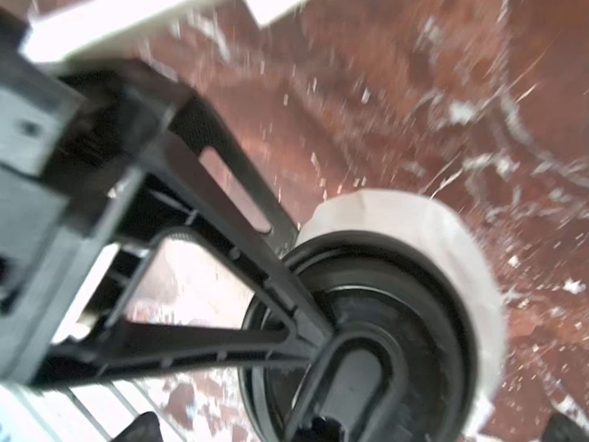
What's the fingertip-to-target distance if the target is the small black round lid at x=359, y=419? 3.6 cm.
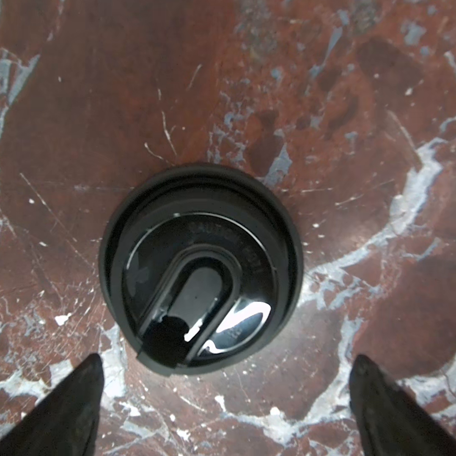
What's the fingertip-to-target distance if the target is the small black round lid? 3.8 cm.
